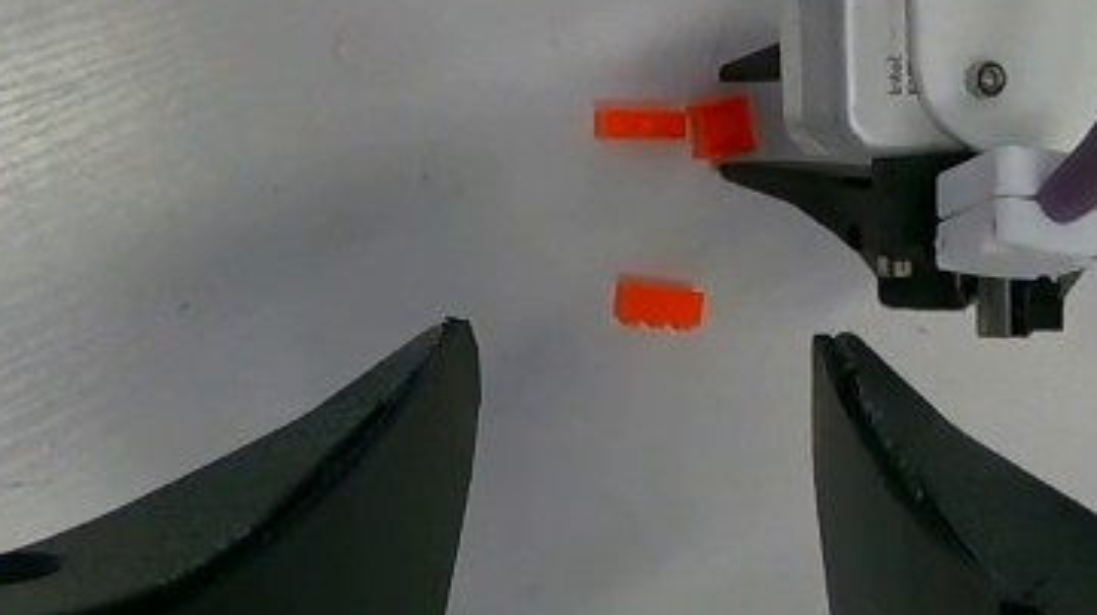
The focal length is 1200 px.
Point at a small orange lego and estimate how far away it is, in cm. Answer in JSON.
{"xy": [647, 302], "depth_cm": 33.2}
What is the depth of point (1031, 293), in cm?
22.9
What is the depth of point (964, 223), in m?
0.169
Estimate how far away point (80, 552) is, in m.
0.078
